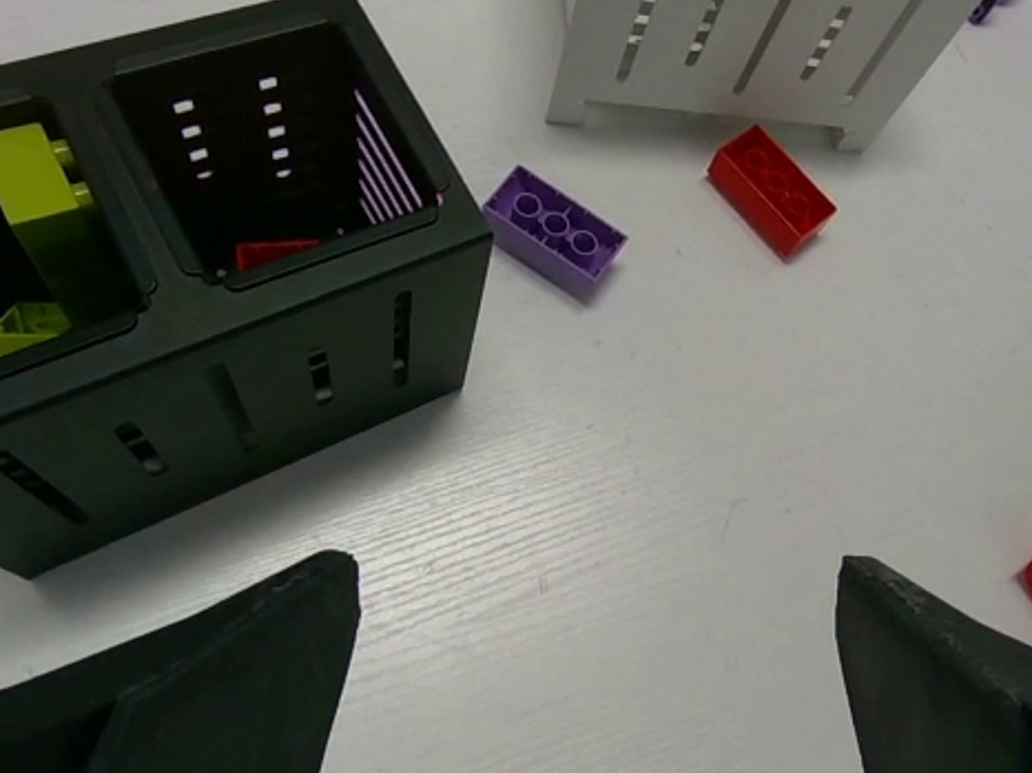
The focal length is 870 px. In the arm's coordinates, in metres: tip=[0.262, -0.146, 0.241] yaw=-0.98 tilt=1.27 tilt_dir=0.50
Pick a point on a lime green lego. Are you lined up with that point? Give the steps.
Lime green lego: at (32, 322)
Going straight down, the gripper lands at: (460, 711)
Gap right in the image ≈ -0.170 m
Gap up in the image ≈ 0.127 m
Image right, in the arm's axes = (cos(yaw), sin(yaw)) = (cos(-0.98), sin(-0.98)) = (0.557, -0.830)
Image up, in the arm's axes = (-sin(yaw), cos(yaw)) = (0.830, 0.557)
Move = gap right · image right + gap up · image up = -0.170 · (0.557, -0.830) + 0.127 · (0.830, 0.557) = (0.011, 0.212) m
New position = tip + move = (0.262, -0.146) + (0.011, 0.212) = (0.273, 0.066) m
Length of the move = √(0.011² + 0.212²) = 0.212 m
Lined up (within 0.02 m)? 0.212 ≥ 0.02, so no
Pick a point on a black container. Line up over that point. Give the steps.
Black container: at (233, 129)
Going straight down, the gripper lands at: (460, 711)
Gap right in the image ≈ -0.104 m
Gap up in the image ≈ 0.188 m
Image right, in the arm's axes = (cos(yaw), sin(yaw)) = (cos(-0.98), sin(-0.98)) = (0.557, -0.830)
Image up, in the arm's axes = (-sin(yaw), cos(yaw)) = (0.830, 0.557)
Move = gap right · image right + gap up · image up = -0.104 · (0.557, -0.830) + 0.188 · (0.830, 0.557) = (0.098, 0.191) m
New position = tip + move = (0.262, -0.146) + (0.098, 0.191) = (0.360, 0.045) m
Length of the move = √(0.098² + 0.191²) = 0.215 m
Lined up before moving (within 0.02 m)? 0.215 ≥ 0.02, so no
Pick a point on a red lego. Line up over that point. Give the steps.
Red lego: at (756, 173)
Going straight down, the gripper lands at: (460, 711)
Gap right in the image ≈ 0.131 m
Gap up in the image ≈ 0.277 m
Image right, in the arm's axes = (cos(yaw), sin(yaw)) = (cos(-0.98), sin(-0.98)) = (0.557, -0.830)
Image up, in the arm's axes = (-sin(yaw), cos(yaw)) = (0.830, 0.557)
Move = gap right · image right + gap up · image up = 0.131 · (0.557, -0.830) + 0.277 · (0.830, 0.557) = (0.303, 0.046) m
New position = tip + move = (0.262, -0.146) + (0.303, 0.046) = (0.565, -0.100) m
Length of the move = √(0.303² + 0.046²) = 0.306 m
Lined up before moving (within 0.02 m)? 0.306 ≥ 0.02, so no
